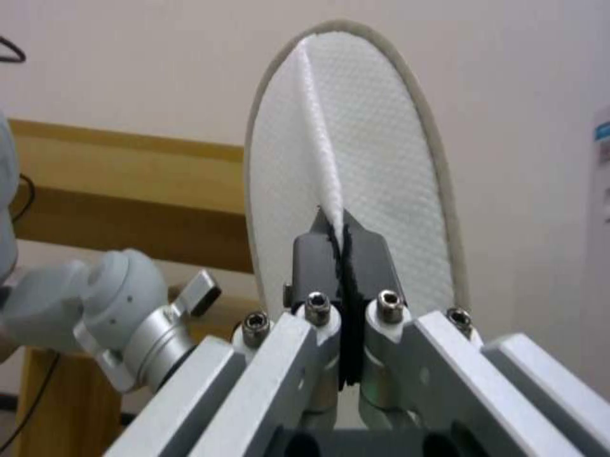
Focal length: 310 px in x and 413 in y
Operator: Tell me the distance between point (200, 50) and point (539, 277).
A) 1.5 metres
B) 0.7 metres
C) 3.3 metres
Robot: A
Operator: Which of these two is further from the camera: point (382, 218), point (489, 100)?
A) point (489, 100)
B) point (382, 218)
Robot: A
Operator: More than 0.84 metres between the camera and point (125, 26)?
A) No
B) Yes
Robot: B
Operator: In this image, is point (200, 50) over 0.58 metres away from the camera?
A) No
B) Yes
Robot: B
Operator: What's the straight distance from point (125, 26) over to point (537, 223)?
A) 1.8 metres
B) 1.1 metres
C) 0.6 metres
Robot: A
